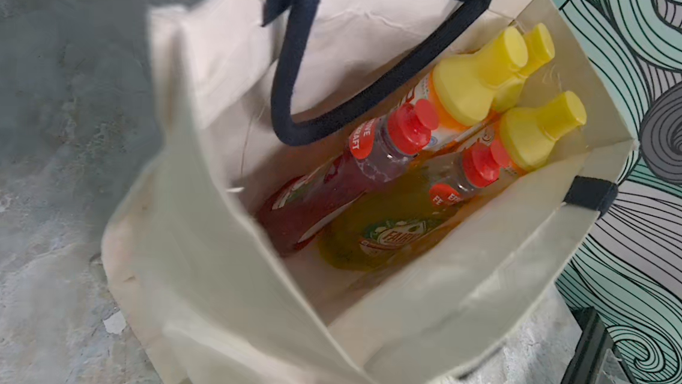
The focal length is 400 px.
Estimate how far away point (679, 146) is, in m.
0.554
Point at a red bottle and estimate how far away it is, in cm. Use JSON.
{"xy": [385, 142], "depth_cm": 27.3}
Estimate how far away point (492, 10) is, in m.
0.300
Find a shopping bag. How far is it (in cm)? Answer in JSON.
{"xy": [285, 17], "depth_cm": 18.6}
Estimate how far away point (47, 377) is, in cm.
27.3
